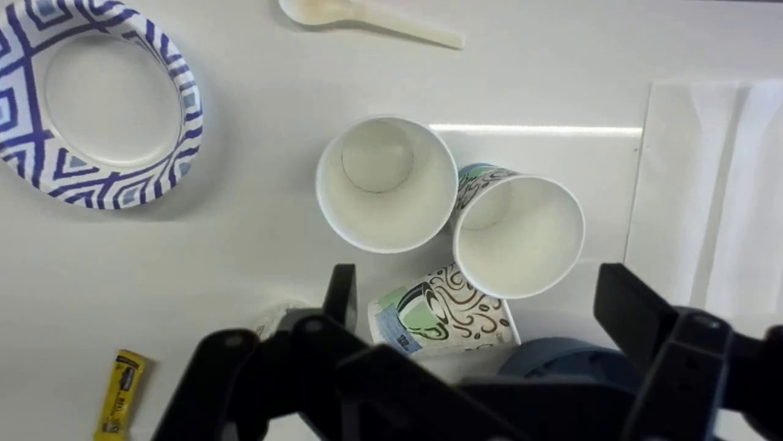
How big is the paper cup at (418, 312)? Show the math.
Real span ≈ 11.6 cm
Edge pixels: (369, 319), (505, 302)
Apparent span = √((505 - 369)² + (319 - 302)²) = 137 px
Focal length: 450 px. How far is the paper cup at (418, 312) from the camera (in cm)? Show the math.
Depth = focal length · real span / apparent span = 450 · 11.6 / 137 = 38.1 cm
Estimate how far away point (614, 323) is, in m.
0.147
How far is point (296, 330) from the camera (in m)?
0.113
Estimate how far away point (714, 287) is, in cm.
45.7
